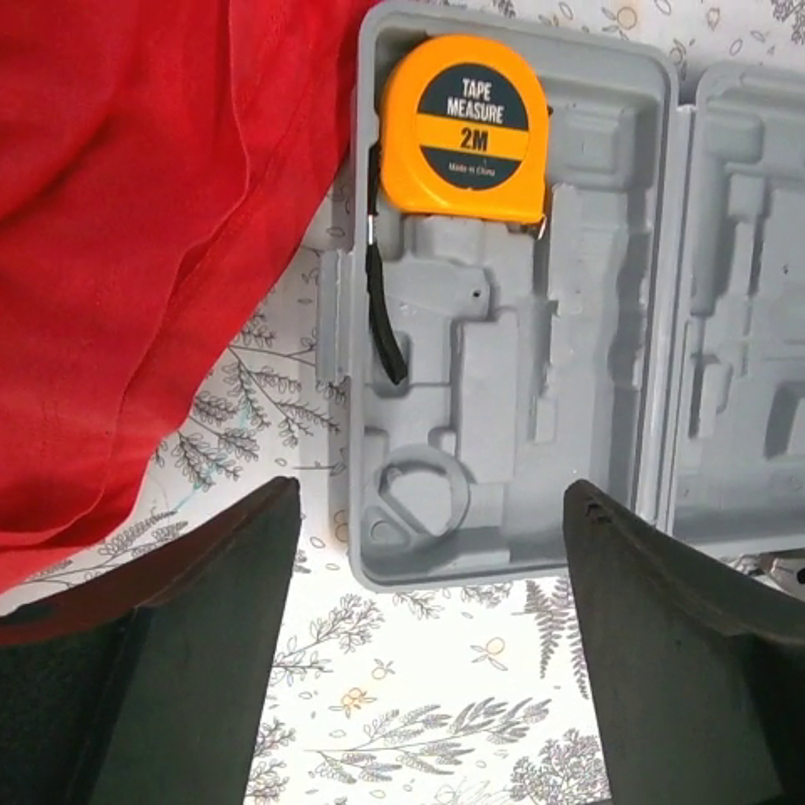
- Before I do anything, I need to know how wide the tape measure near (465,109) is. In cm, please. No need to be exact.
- About 6cm.
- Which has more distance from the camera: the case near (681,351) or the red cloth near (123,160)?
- Looks like the case.
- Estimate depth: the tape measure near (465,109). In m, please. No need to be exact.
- Its depth is about 0.21m.
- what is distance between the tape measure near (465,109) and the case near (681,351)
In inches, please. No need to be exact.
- Estimated: 5in.
